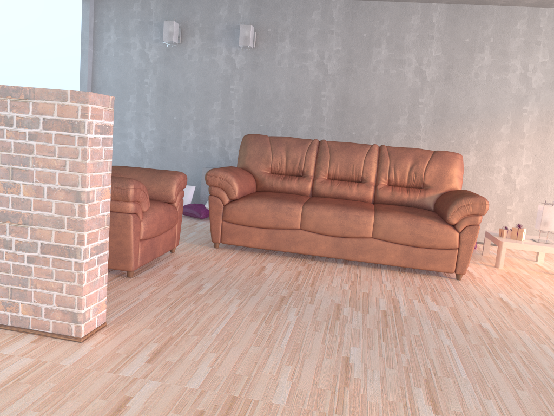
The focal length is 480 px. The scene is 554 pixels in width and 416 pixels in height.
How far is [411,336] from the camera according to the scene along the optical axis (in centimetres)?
246

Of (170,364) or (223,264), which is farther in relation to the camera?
(223,264)

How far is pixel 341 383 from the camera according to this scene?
1.92 metres

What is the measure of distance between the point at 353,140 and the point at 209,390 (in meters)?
3.99

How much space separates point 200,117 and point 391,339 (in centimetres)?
392

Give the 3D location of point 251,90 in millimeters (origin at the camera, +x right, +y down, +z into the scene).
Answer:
(-286, -1340, 5464)

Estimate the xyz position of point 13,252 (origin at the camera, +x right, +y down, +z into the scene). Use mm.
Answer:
(-1137, 193, 2072)

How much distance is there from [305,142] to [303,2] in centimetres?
178

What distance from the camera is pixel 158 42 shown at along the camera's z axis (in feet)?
18.3

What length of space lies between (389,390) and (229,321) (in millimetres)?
890

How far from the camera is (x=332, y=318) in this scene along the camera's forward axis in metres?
2.62

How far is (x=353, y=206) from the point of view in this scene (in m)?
3.81

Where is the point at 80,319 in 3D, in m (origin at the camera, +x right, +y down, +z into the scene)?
(-0.84, 0.48, 2.05)

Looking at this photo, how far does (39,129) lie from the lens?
1.98 m

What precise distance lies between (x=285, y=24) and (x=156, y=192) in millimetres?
2810

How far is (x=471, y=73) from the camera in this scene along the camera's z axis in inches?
198

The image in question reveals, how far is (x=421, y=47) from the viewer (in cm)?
508

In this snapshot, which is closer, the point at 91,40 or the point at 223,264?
the point at 223,264

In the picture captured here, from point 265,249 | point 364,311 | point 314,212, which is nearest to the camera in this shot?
point 364,311

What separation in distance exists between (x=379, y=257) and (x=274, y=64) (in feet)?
8.96

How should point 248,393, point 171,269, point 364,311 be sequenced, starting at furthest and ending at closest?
point 171,269
point 364,311
point 248,393

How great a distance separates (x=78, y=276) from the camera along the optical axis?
2.03 meters

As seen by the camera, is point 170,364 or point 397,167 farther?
point 397,167
